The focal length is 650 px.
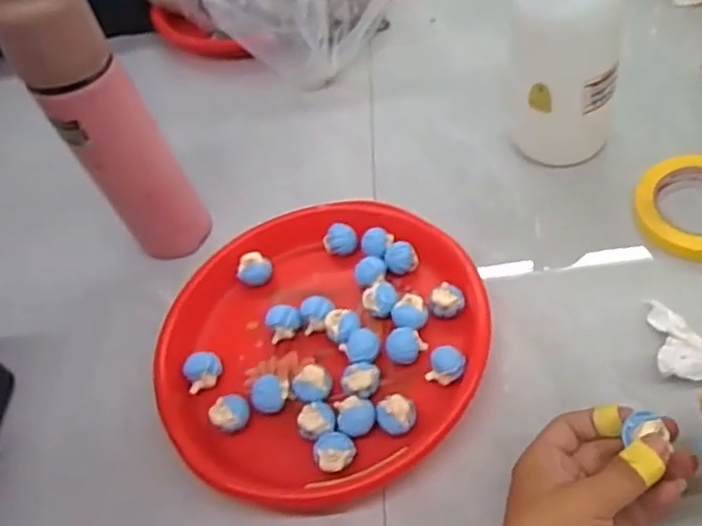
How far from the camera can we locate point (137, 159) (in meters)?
0.540

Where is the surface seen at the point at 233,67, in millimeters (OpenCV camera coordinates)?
(-132, -226, 774)

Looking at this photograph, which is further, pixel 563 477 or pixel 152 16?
pixel 152 16

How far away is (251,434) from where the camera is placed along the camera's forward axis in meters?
0.496

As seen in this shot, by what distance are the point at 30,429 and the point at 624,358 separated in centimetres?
46.2

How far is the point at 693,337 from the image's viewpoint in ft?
1.481

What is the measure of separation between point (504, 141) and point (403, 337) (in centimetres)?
25.2

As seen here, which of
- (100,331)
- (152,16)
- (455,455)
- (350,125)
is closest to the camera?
(455,455)

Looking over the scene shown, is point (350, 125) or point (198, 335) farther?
point (350, 125)

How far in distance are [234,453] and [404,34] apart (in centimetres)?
51.3

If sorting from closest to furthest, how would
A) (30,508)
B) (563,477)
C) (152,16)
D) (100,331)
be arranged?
(563,477), (30,508), (100,331), (152,16)

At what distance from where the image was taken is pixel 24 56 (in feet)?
1.510

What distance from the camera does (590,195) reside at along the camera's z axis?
1.832 ft

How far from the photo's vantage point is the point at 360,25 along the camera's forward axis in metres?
0.734

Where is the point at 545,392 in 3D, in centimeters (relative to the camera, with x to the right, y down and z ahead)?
(14.8, 9.8, 48.1)

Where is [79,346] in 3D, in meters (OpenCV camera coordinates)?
(-0.221, 0.069, 0.581)

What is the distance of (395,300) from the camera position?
528mm

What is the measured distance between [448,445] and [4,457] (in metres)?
0.337

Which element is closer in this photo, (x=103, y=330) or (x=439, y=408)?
(x=439, y=408)

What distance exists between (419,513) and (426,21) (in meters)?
0.559

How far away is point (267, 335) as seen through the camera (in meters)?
0.550

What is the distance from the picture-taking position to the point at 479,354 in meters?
0.478

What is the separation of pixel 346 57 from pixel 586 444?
0.511 m
